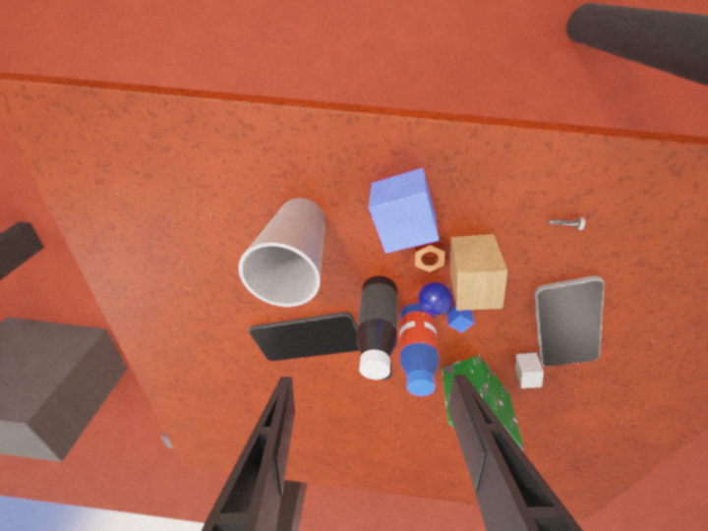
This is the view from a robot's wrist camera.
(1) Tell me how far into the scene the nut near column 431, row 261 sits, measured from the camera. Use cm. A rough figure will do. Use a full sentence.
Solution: The nut near column 431, row 261 has a depth from the camera of 42 cm.
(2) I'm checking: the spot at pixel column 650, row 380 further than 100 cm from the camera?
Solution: No
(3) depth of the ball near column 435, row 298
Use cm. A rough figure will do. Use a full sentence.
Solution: From the viewpoint of this photo, the ball near column 435, row 298 is 42 cm away.
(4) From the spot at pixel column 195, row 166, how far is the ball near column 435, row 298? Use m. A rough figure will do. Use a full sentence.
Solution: The spot at pixel column 195, row 166 and the ball near column 435, row 298 are 0.30 m apart.
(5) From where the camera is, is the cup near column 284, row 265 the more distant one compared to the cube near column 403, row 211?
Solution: Yes
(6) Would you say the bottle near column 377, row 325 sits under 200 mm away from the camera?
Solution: No
